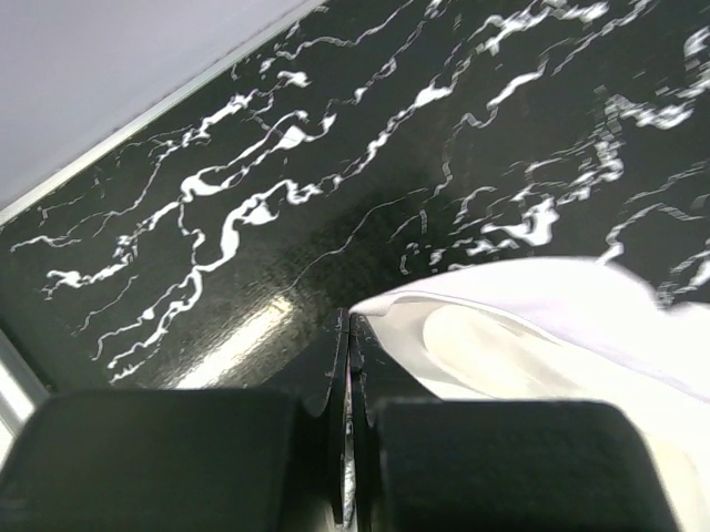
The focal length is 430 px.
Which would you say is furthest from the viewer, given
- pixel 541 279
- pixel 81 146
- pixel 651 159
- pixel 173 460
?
pixel 651 159

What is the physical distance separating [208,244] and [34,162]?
0.445 feet

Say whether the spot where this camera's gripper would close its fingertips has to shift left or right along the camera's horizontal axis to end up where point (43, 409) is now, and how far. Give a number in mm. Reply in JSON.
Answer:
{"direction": "left", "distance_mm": 23}

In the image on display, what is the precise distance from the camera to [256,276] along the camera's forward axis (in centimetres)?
29.0

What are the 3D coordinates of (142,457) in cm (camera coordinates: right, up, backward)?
(-1.6, -1.4, -3.1)

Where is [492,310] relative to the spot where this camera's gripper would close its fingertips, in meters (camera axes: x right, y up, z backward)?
(0.082, -0.005, -0.108)

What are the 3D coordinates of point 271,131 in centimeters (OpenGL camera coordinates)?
(-6.1, 10.0, -31.0)

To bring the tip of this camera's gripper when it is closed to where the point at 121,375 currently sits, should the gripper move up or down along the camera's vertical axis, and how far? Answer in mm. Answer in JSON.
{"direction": "down", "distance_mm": 48}

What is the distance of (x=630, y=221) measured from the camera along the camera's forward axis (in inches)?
12.48

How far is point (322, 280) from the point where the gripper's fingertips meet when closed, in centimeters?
14.6

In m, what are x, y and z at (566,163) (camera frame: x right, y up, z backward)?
(0.157, 0.080, -0.322)

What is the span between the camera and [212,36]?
1.041ft

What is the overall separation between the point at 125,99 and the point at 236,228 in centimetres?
12.5

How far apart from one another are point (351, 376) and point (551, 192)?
10.91 inches

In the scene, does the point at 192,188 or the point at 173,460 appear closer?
the point at 173,460

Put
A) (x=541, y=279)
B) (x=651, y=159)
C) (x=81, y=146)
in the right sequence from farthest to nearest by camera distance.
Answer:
(x=651, y=159), (x=81, y=146), (x=541, y=279)

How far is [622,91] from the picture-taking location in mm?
337

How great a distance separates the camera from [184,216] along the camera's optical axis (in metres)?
0.29

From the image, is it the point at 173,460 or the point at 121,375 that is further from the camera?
the point at 121,375

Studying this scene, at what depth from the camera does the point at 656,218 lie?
0.32m

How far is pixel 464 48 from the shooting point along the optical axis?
33.5 centimetres

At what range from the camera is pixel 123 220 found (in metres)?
0.29

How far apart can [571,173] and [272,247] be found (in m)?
0.23

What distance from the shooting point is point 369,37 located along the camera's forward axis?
331 millimetres

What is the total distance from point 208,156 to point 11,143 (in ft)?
0.42

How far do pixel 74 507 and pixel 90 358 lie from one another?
0.952 ft

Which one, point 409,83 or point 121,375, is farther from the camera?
point 409,83
